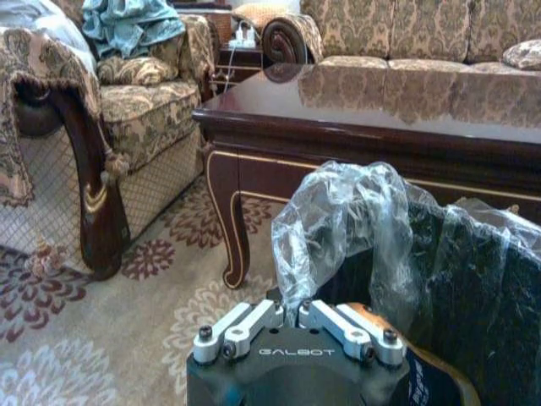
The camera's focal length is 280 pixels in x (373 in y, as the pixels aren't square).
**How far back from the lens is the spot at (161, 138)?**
1156 millimeters

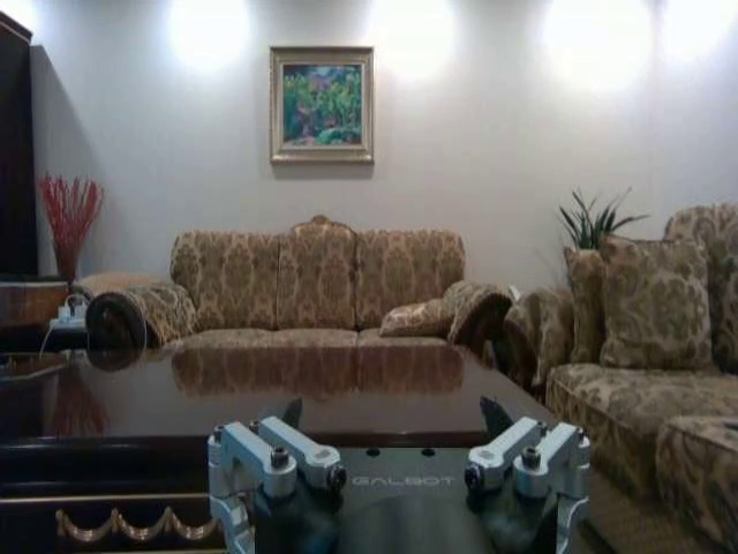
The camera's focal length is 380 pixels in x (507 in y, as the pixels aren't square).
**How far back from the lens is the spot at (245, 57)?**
2823 millimeters

